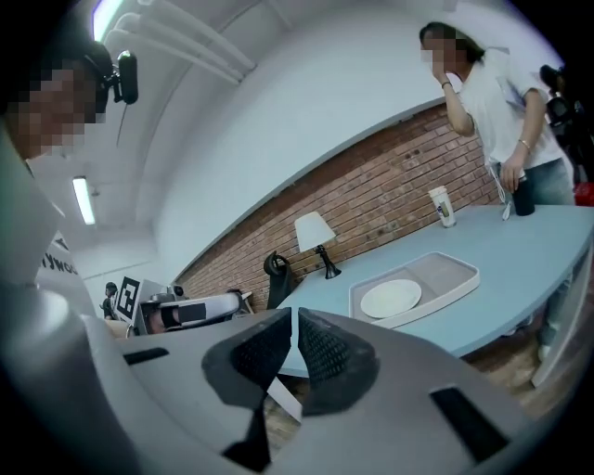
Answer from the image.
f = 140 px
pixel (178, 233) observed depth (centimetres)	179.3
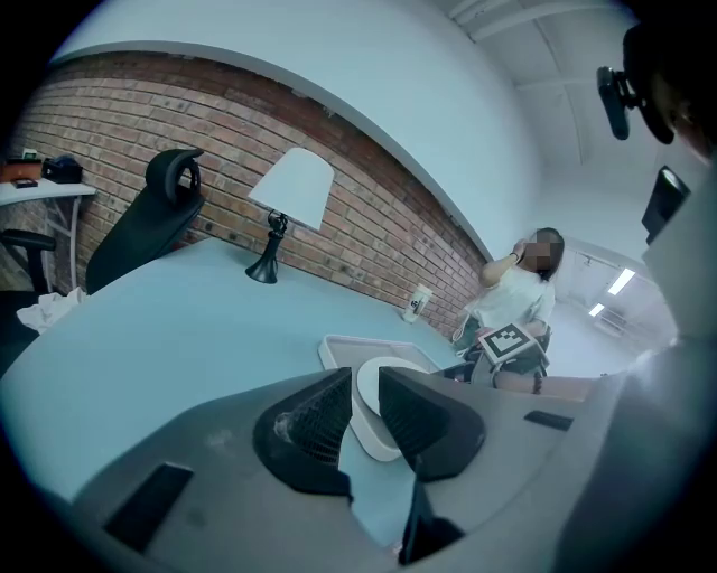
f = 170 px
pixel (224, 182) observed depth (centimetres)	49.3
